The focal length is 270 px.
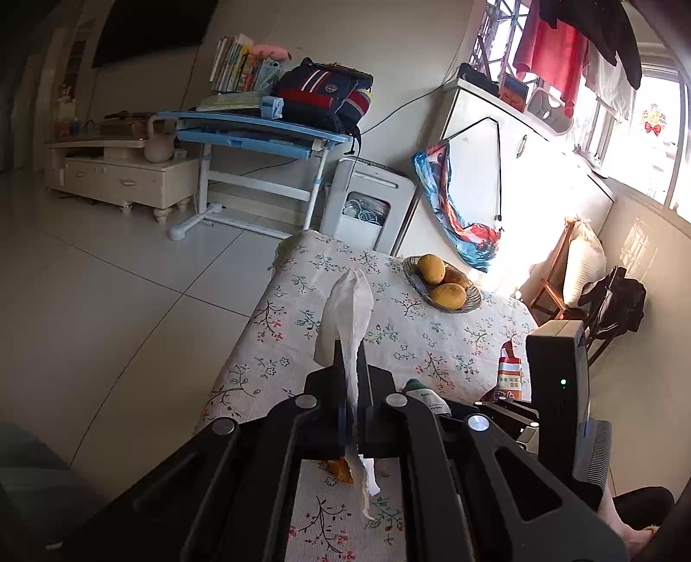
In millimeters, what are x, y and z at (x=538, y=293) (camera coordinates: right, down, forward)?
(1113, 73, 1226)

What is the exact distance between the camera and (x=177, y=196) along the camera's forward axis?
3.654 feet

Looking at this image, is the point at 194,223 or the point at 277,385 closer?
the point at 277,385

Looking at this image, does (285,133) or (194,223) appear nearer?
(285,133)

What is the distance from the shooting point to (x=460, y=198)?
1053 mm

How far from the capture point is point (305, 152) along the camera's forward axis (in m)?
0.81

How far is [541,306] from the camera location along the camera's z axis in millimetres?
1245

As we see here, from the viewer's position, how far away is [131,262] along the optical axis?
83.6cm

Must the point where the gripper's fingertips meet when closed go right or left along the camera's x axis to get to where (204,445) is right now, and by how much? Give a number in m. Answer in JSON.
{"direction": "left", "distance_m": 0.038}

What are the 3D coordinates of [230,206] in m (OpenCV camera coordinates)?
(-0.645, -0.423, 1.379)

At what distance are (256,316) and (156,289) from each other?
77.2 cm

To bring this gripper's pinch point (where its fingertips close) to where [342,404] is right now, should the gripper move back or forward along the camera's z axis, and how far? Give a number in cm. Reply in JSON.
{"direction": "back", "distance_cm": 5.3}

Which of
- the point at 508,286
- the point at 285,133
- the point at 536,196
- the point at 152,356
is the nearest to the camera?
the point at 152,356

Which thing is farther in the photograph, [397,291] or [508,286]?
[508,286]

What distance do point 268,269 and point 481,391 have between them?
955 millimetres

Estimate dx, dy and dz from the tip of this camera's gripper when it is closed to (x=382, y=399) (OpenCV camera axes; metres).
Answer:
(0.013, 0.003, -0.052)

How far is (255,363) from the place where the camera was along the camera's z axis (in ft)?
0.73

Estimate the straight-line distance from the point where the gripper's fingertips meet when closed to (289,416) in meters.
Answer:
0.06

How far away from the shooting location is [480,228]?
3.580 feet

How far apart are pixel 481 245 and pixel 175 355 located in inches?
50.03

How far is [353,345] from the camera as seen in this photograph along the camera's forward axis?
10.1 centimetres

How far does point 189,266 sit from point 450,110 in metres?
1.25

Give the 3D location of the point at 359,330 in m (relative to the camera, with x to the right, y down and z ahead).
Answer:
(0.007, 0.020, 0.110)

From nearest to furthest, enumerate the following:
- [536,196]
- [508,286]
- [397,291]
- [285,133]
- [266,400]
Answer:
[266,400] < [397,291] < [285,133] < [536,196] < [508,286]

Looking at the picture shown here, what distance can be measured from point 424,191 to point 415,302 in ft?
2.83

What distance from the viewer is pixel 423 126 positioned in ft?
3.65

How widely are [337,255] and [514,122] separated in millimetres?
1080
